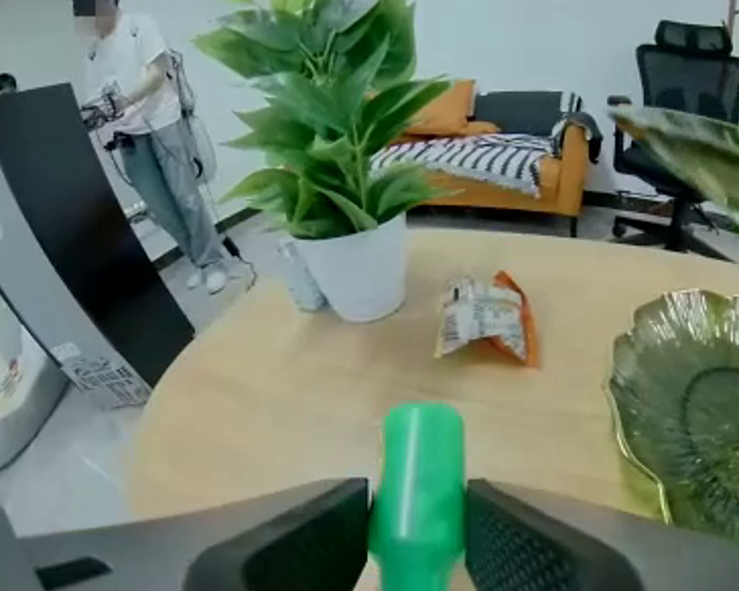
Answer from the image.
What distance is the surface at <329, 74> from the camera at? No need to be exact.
Roughly 225 millimeters
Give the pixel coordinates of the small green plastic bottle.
<419, 514>
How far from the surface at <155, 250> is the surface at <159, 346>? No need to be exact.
Roughly 1498 millimeters
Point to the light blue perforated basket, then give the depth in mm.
Not in the image
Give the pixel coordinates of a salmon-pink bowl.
No salmon-pink bowl in view
